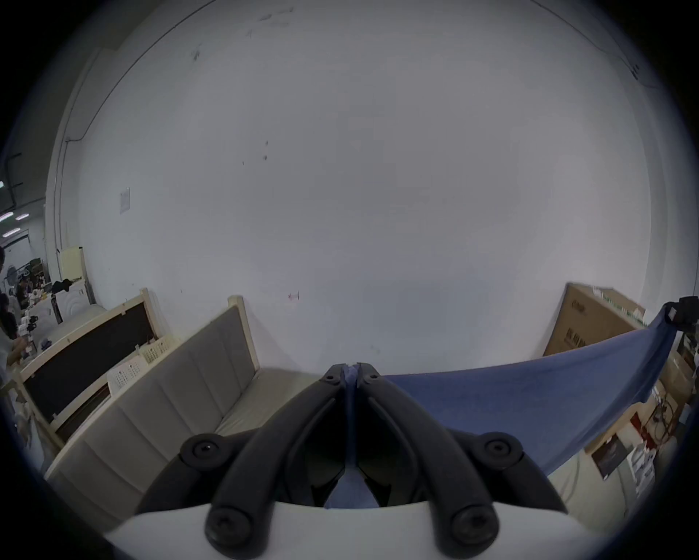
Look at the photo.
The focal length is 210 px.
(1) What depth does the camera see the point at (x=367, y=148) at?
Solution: ~23.4 in.
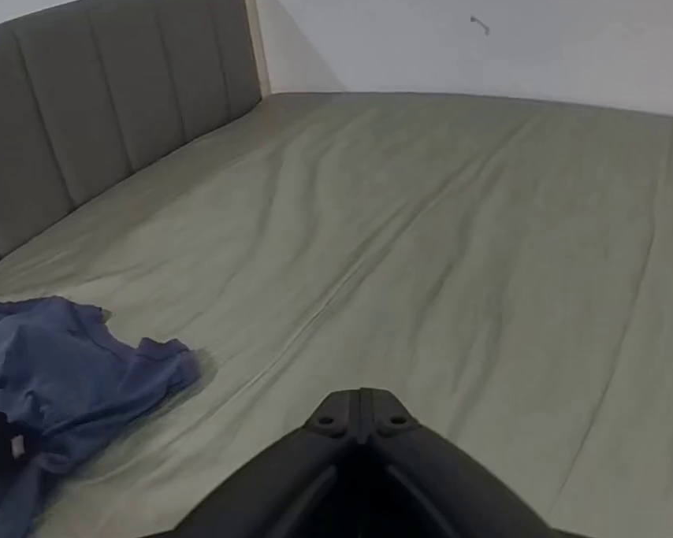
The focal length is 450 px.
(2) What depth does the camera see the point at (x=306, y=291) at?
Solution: ~17.9 in.
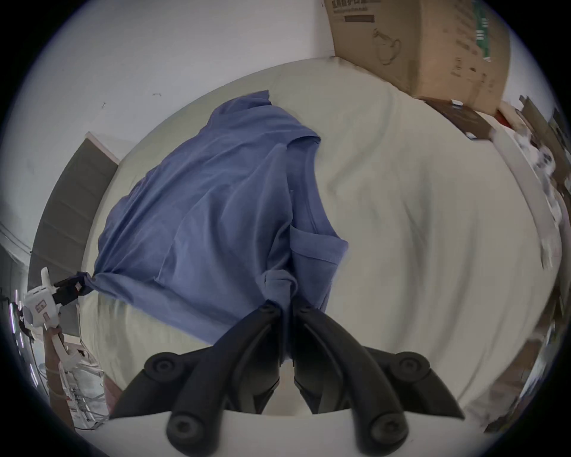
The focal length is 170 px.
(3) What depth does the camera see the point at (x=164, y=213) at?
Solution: ~10.4 in.
